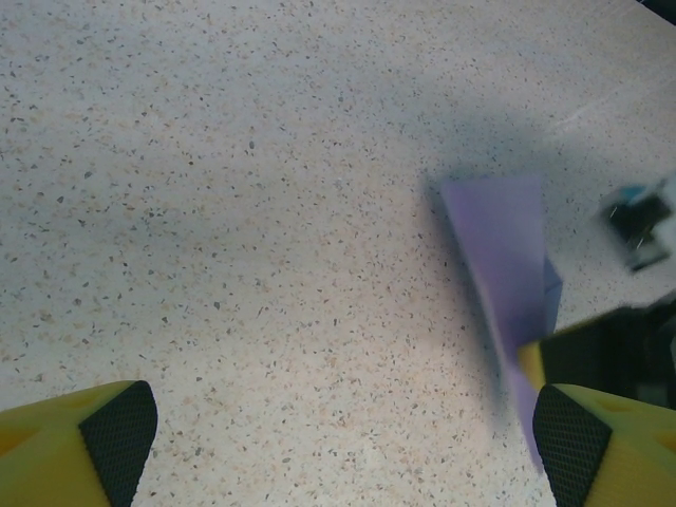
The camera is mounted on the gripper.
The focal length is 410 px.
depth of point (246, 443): 21.7 cm
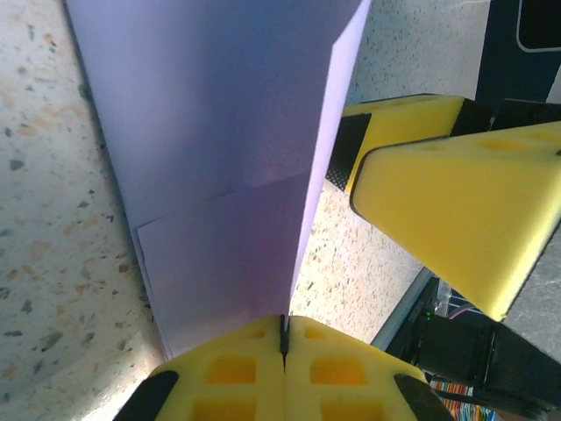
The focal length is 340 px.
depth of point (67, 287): 7.3 cm
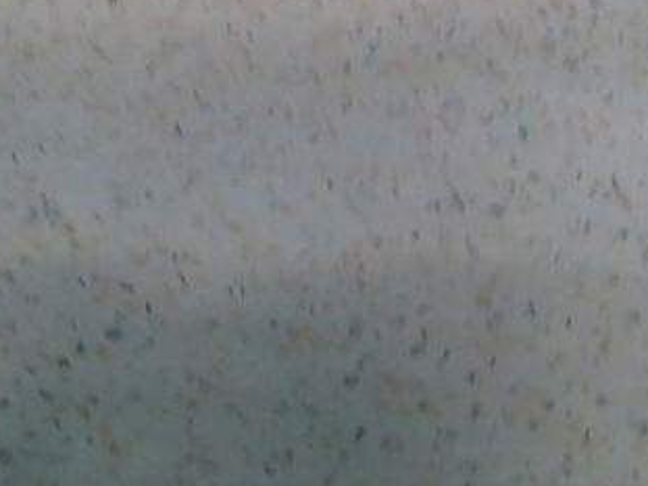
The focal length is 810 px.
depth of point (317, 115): 21.5 cm
